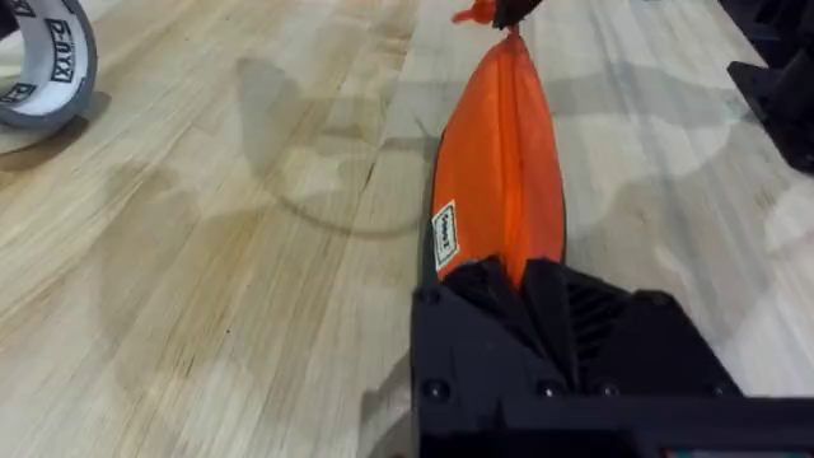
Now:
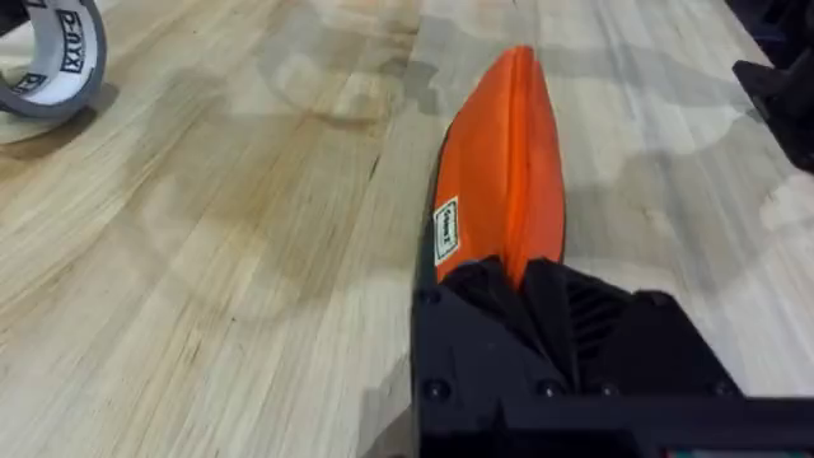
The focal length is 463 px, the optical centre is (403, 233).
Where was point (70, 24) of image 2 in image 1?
[60, 33]
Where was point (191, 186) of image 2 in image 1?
[184, 195]
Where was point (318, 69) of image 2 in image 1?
[312, 74]
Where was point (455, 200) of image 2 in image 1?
[452, 204]
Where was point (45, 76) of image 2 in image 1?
[34, 86]
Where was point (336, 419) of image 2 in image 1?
[333, 432]
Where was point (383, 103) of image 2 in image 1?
[378, 108]
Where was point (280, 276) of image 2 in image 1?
[275, 287]
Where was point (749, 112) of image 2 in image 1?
[745, 114]
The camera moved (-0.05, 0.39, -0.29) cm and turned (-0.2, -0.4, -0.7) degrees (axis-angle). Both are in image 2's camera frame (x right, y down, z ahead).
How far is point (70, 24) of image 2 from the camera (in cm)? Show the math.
In image 1: (60, 33)
Lens distortion: small
Corrected for the turn = (60, 33) rotated by (0.2, 0.4, 0.7) degrees = (67, 28)
Disparity in y = 28 - 24 = 4 px, too small to triangulate
Depth by eye ≈ 30.2 cm
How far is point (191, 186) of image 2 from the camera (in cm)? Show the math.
In image 1: (184, 195)
Lens distortion: small
Corrected for the turn = (184, 195) rotated by (0.2, 0.4, 0.7) degrees = (188, 191)
Disparity in y = 191 - 186 = 5 px, too small to triangulate
Depth by eye ≈ 29.8 cm
